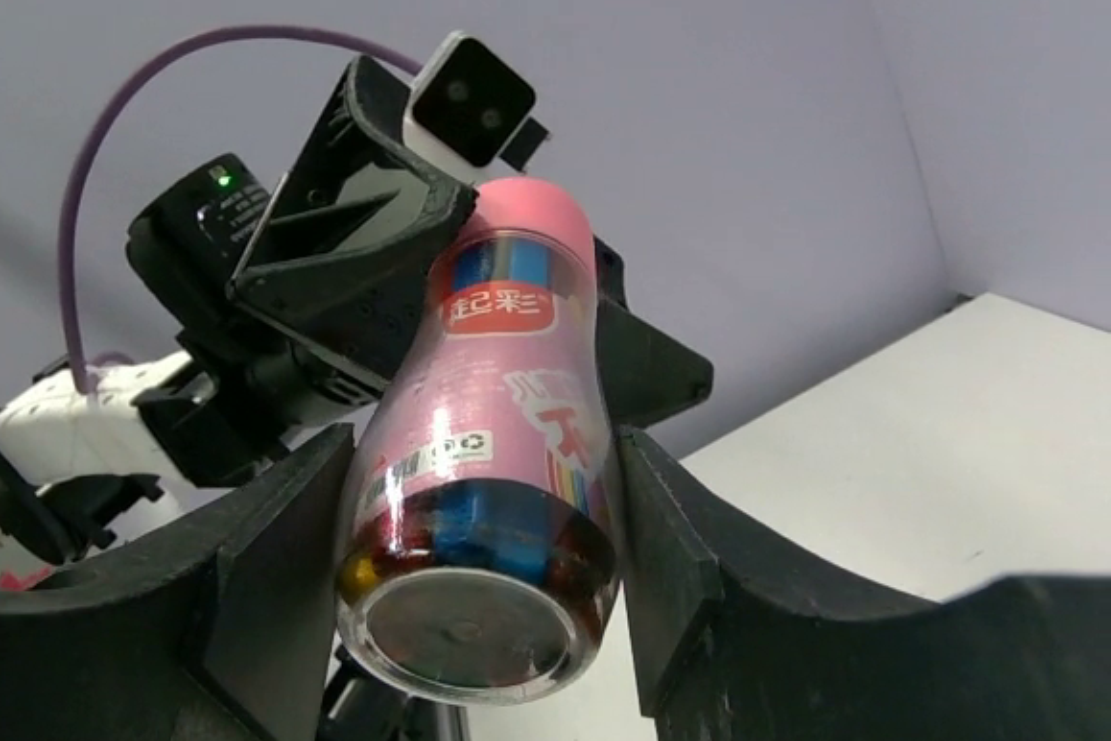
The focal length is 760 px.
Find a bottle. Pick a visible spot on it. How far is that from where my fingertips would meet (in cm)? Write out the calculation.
Where the fingertips would meet: pixel (484, 444), depth: about 14.9 cm
Bottle: pixel (482, 488), depth: about 10.8 cm
Forward = object depth - fingertip depth = 10.8 - 14.9 = -4.1 cm
Right of the fingertips: about 0.1 cm
Down from the fingertips: about 0.1 cm
Straight-line distance = sqrt(forward^2 + right^2 + down^2) = sqrt((-4.1)^2 + 0.1^2 + 0.1^2) = 4.1 cm
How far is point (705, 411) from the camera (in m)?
0.911
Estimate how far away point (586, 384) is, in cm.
13.9
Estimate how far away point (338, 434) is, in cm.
13.8
